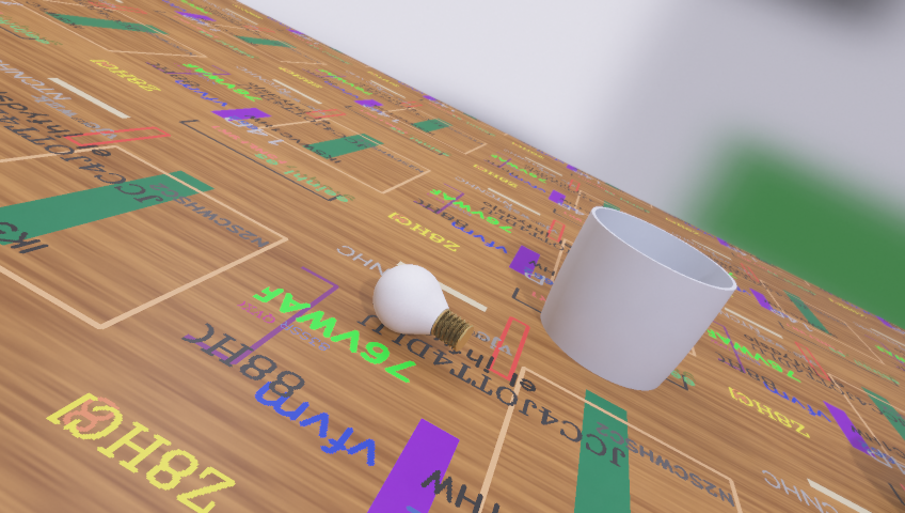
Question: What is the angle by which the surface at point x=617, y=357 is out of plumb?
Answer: 5 deg

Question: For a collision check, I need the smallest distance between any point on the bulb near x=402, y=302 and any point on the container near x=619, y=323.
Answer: 0.093 m

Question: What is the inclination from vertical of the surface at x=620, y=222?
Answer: 0 deg

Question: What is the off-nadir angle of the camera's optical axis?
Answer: 68 deg

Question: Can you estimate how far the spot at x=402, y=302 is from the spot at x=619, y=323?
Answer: 0.143 m

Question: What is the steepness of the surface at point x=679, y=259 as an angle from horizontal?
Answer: 90 deg

